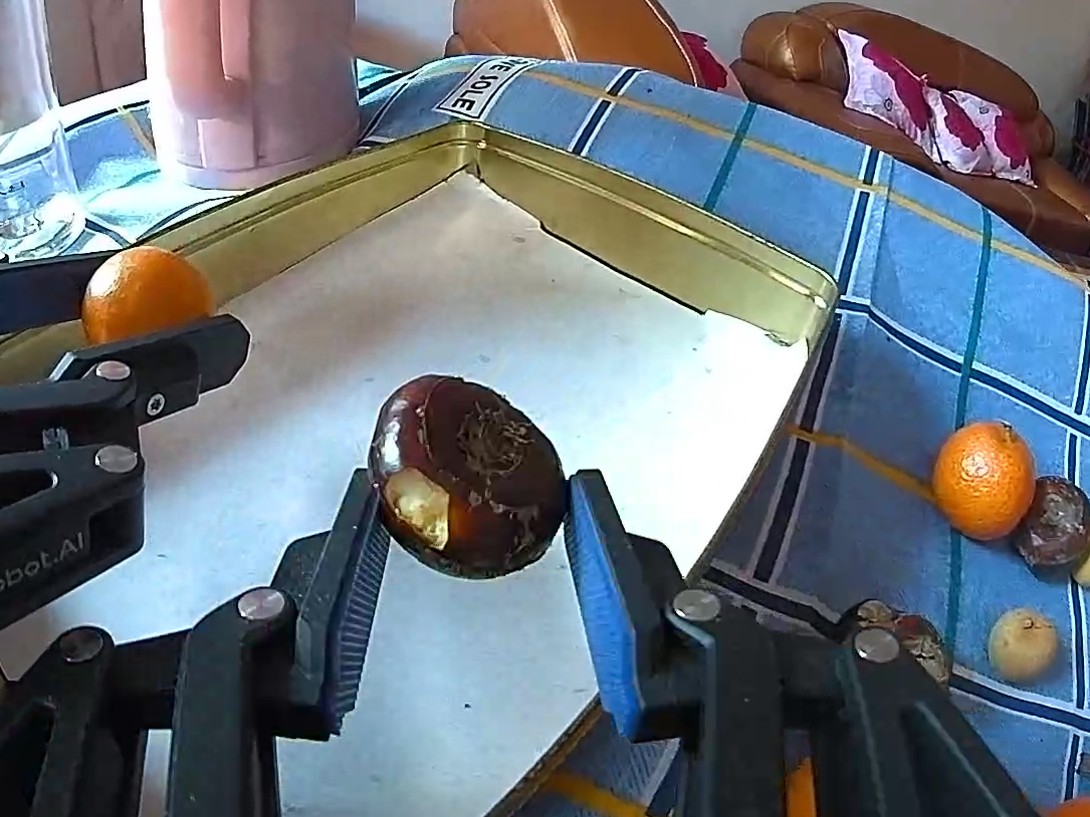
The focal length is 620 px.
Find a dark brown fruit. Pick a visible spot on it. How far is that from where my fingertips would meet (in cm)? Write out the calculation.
Where the fingertips would meet: pixel (477, 497), depth ≈ 12.9 cm
Dark brown fruit: pixel (467, 477), depth ≈ 10.6 cm
Ahead = object depth - fingertip depth = 10.6 - 12.9 = -2.3 cm
Right of the fingertips ≈ -0.2 cm
Down from the fingertips ≈ -1.0 cm
Total distance = √(ahead² + right² + down²) = √((-2.3)² + (-0.2)² + (-1.0)²) = 2.5 cm
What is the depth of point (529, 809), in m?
0.112
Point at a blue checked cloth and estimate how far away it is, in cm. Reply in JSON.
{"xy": [958, 322], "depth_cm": 23.3}
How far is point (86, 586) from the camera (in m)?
0.137
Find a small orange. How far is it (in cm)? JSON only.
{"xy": [144, 291], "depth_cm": 13.8}
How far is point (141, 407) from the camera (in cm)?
11.2
